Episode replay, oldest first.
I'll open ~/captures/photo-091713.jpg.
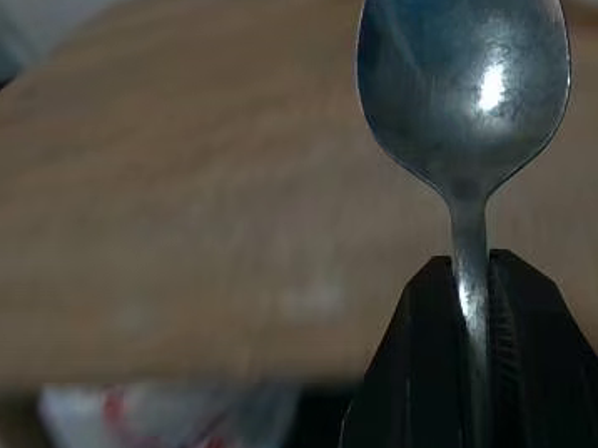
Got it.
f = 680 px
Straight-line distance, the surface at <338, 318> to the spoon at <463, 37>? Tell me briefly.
That's roughly 13.8 cm.
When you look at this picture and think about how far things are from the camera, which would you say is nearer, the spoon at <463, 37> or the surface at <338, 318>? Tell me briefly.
The spoon at <463, 37>, it seems.
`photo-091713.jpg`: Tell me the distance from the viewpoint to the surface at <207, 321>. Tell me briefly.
I'd estimate 26.9 cm.
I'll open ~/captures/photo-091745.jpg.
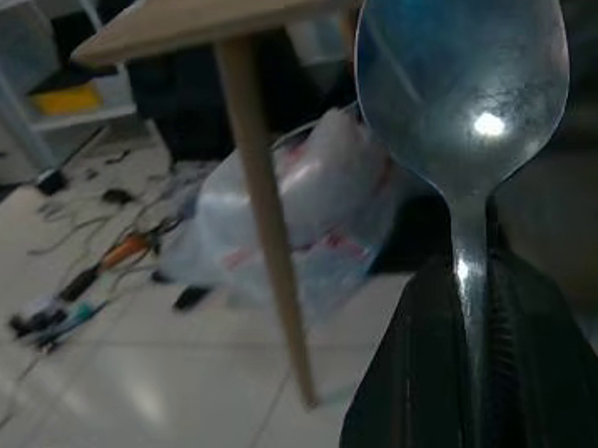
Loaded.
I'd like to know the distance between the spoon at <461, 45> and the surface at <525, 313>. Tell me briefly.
About 5.6 cm apart.
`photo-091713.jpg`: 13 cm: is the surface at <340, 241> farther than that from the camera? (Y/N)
Y.
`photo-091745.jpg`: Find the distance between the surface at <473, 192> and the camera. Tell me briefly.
Depth: 11.2 cm.
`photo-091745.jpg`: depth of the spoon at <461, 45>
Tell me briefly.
The depth is 11.6 cm.
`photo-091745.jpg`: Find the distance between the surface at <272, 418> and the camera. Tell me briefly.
Looks like 109.7 cm.
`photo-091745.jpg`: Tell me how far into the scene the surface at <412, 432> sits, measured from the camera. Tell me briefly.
Approximately 6.8 cm.
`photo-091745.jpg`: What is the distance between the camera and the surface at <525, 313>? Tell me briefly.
It's about 7.9 cm away.
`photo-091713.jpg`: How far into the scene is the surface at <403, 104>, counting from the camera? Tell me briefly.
Somewhere near 12.0 cm.
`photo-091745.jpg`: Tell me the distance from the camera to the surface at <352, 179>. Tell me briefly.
The camera is 124.0 cm from the surface at <352, 179>.
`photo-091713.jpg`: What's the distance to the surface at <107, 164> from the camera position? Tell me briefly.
The camera is 45.2 cm from the surface at <107, 164>.
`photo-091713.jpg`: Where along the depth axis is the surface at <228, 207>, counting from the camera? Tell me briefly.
It's roughly 33.5 cm from the lens.
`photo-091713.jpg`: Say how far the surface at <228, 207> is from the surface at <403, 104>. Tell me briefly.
Around 22.2 cm, point to point.
